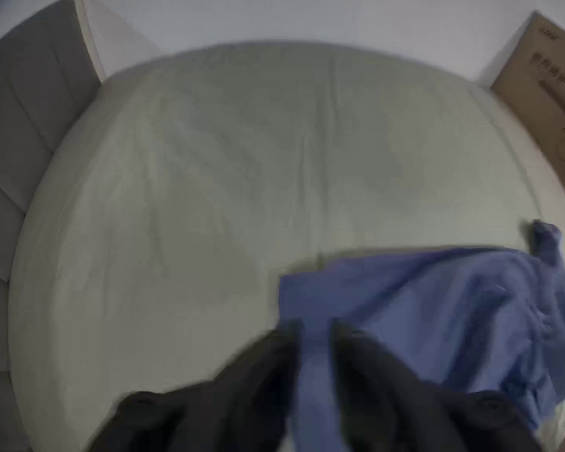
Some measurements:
Note to self: check how much farther pixel column 258, row 251 is from the camera than pixel column 309, row 390. Use inches. Answer in a sentence. Pixel column 258, row 251 is farther by 2.4 in.
Note to self: check how much farther pixel column 339, row 103 is from the camera than pixel column 437, row 325. Use inches. Answer in a sentence. Pixel column 339, row 103 is farther by 6.3 in.
Could you estimate how far pixel column 386, row 259 is from the camera in inches? Answer in a sentence. Pixel column 386, row 259 sits about 8.4 in away.
Let me know the depth of pixel column 356, row 210. Use inches. Tell me briefly. Approximately 9.6 in.
Estimate the camera's range to pixel column 380, row 250. Use inches. Tell me briefly. Around 8.7 in.
